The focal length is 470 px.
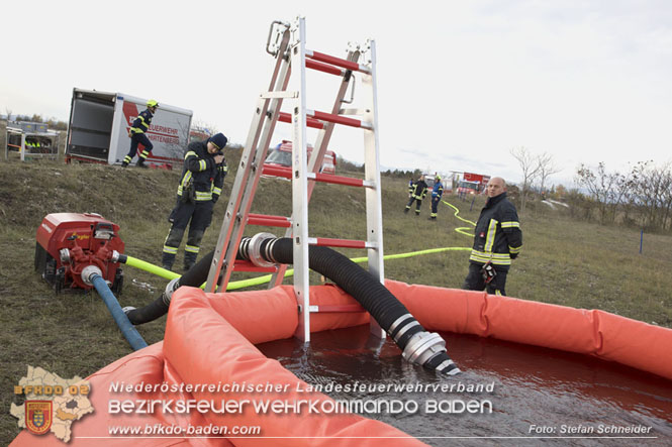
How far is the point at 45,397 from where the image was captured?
2.37 m

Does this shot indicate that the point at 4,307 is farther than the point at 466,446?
Yes

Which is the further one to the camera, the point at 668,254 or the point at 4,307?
the point at 668,254

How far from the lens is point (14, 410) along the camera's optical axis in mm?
2418

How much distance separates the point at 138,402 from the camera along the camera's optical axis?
6.95 ft

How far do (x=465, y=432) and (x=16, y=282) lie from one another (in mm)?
5009

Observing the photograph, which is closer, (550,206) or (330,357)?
(330,357)

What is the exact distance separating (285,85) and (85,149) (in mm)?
12305

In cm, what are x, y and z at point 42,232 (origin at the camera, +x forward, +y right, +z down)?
(482, -300, 9)

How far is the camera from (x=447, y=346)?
11.0 ft

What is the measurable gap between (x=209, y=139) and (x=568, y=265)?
30.9ft

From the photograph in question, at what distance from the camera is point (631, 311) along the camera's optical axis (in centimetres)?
775

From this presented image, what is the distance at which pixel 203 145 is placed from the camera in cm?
659

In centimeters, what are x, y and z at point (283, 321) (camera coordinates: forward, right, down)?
(305, -34, 63)

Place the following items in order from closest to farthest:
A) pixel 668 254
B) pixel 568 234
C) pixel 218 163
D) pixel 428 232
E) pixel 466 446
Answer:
pixel 466 446 → pixel 218 163 → pixel 428 232 → pixel 668 254 → pixel 568 234

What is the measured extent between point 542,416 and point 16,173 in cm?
1019

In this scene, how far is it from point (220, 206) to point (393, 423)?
39.0ft

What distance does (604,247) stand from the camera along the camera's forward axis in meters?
17.2

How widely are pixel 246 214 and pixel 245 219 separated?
44 millimetres

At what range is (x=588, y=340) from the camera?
11.0 ft

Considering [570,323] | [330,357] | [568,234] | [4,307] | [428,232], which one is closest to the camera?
[330,357]

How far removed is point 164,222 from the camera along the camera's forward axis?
1063 cm

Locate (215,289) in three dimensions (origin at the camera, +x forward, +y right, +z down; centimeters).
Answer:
(384, -98, 54)
